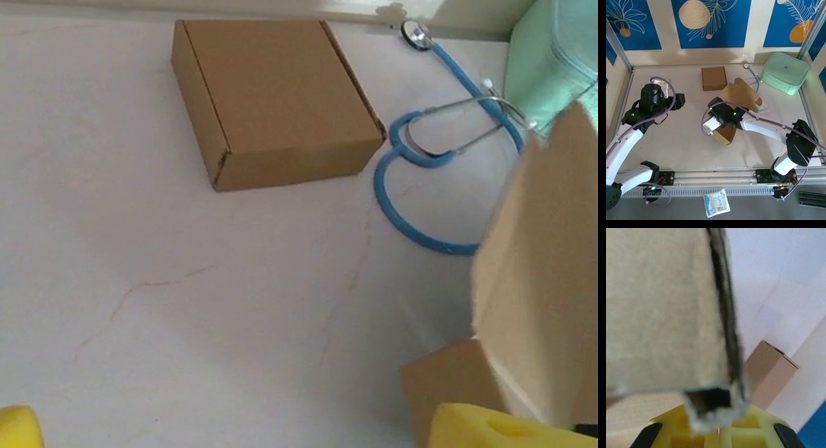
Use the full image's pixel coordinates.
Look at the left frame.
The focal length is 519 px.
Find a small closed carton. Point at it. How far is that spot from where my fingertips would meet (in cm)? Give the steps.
Where the fingertips would meet: at (235, 431), depth ~ 9.4 cm
Small closed carton: at (278, 100), depth ~ 44.4 cm
Ahead = object depth - fingertip depth = 44.4 - 9.4 = 35.0 cm
Right of the fingertips ~ 4.2 cm
Down from the fingertips ~ -15.4 cm
Total distance = sqrt(ahead**2 + right**2 + down**2) = sqrt(35.0**2 + 4.2**2 + (-15.4)**2) = 38.5 cm
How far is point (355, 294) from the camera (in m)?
0.431
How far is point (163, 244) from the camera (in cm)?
40.9
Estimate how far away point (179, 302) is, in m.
0.389
